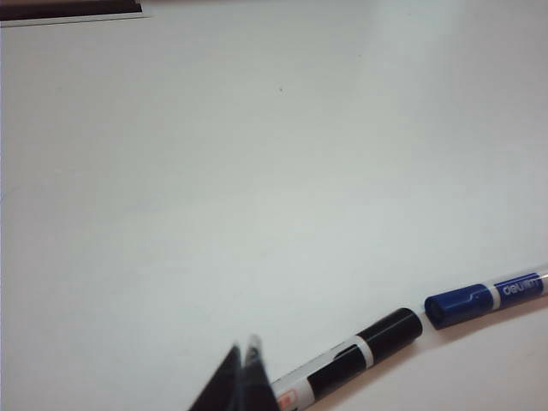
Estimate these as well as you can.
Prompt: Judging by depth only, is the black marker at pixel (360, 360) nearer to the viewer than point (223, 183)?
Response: Yep

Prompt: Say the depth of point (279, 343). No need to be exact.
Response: Around 19 centimetres

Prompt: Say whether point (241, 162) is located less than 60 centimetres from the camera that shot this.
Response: Yep

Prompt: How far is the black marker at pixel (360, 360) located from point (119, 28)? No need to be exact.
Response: Around 43 centimetres

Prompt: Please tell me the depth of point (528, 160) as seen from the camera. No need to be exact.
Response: Around 30 centimetres

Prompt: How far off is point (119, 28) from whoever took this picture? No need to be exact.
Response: Around 43 centimetres

